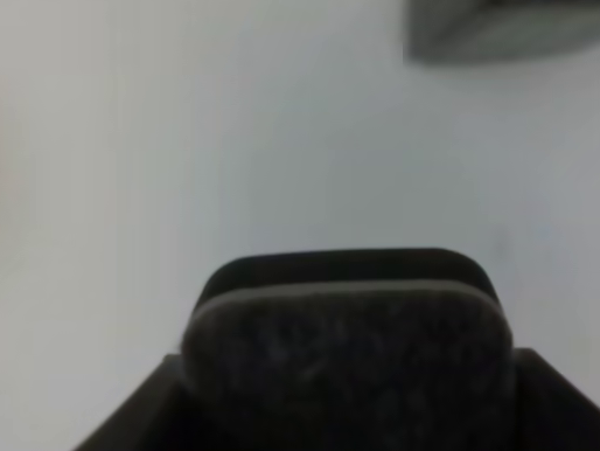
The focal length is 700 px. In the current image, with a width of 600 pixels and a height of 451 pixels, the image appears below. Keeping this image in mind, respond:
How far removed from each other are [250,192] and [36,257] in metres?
0.077

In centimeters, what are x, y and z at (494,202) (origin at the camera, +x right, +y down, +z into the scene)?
(7.1, -0.8, 25.4)

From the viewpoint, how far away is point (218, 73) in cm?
24.0

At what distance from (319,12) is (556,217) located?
0.372 ft

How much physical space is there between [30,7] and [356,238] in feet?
0.438

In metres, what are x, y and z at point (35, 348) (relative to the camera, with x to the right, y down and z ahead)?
(-0.093, 0.043, 0.253)

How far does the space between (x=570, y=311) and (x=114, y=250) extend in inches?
6.62

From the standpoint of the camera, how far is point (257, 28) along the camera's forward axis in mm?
238

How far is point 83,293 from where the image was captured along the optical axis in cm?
25.1

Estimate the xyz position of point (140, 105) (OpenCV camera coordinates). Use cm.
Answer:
(-5.4, -4.1, 24.1)

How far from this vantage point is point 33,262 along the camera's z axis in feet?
0.815

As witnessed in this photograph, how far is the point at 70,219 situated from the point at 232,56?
79 mm

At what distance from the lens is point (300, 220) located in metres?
0.251

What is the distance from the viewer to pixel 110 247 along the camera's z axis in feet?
0.817

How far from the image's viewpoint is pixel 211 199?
9.77 inches

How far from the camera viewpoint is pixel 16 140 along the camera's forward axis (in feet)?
0.793

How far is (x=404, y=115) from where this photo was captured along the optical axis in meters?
0.247

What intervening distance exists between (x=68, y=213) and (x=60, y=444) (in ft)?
0.500
